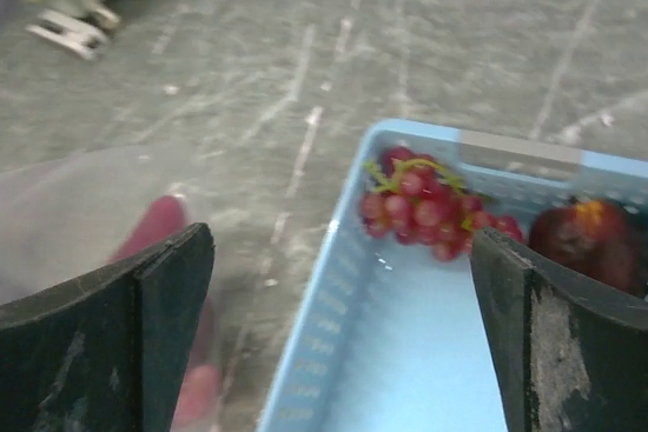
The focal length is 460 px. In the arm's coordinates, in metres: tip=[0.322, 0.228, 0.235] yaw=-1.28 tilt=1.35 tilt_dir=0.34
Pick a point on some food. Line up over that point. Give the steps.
Food: pixel (592, 236)
Where the gripper would land: (423, 331)
Gap right in the image ≈ 0.113 m
Gap up in the image ≈ 0.043 m
Image right, in the arm's axes = (cos(yaw), sin(yaw)) = (cos(-1.28), sin(-1.28)) = (0.287, -0.958)
Image up, in the arm's axes = (-sin(yaw), cos(yaw)) = (0.958, 0.287)
Move = gap right * image right + gap up * image up = 0.113 * (0.287, -0.958) + 0.043 * (0.958, 0.287) = (0.074, -0.096) m
Goal = tip + move = (0.322, 0.228) + (0.074, -0.096) = (0.396, 0.132) m
Length of the move = sqrt(0.074^2 + (-0.096)^2) = 0.121 m
Lined up already (within 0.02 m)? 0.121 >= 0.02, so no
